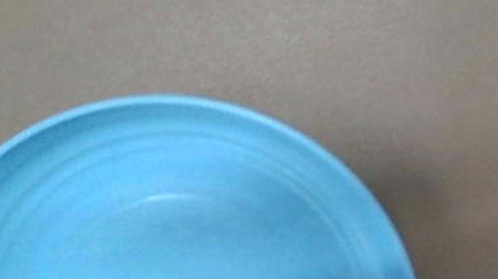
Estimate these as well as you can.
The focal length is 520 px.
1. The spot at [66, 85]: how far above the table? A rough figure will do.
0 inches
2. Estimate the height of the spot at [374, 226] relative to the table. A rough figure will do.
1 inch
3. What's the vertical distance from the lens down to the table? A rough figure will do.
9 inches
